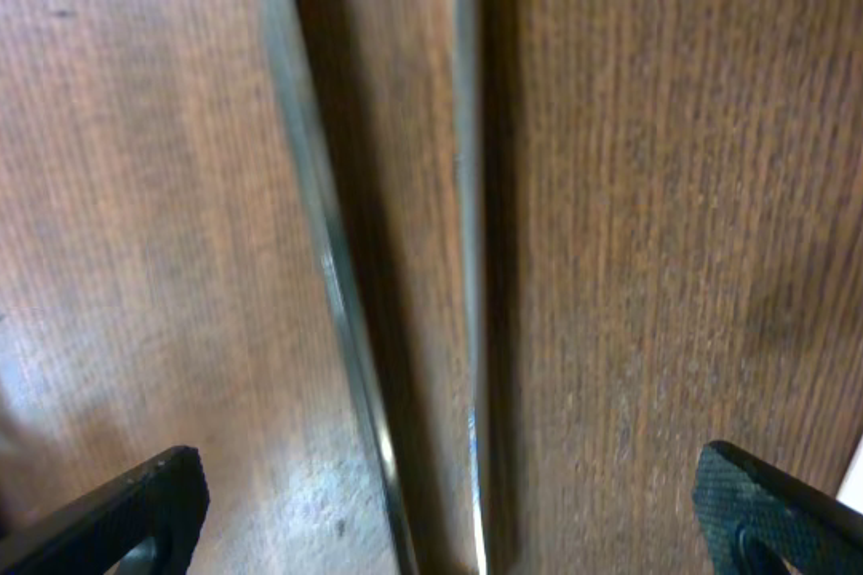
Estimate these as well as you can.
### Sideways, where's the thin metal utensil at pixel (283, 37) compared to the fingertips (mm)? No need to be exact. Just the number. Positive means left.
31

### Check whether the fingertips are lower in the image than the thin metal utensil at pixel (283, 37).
yes

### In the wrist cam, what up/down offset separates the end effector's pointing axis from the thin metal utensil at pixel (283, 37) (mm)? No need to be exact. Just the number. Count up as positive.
72

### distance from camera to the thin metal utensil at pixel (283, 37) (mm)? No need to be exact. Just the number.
95

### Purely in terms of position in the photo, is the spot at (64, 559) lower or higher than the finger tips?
lower

